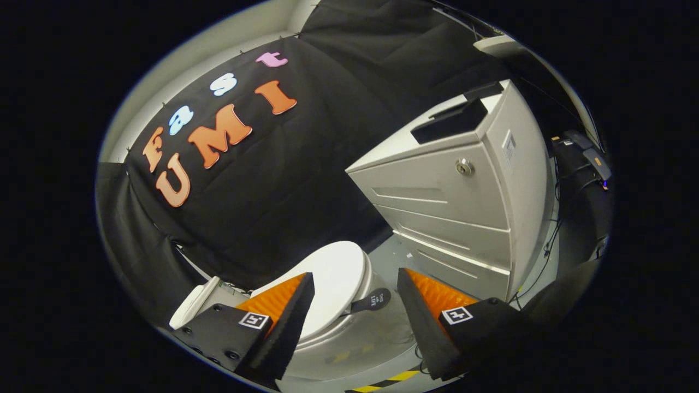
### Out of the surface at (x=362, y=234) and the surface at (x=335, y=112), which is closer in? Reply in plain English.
The surface at (x=335, y=112) is in front.

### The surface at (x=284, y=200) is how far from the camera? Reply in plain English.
Around 108.7 cm.

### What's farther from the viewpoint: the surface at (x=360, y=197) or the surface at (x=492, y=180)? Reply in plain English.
My answer is the surface at (x=360, y=197).

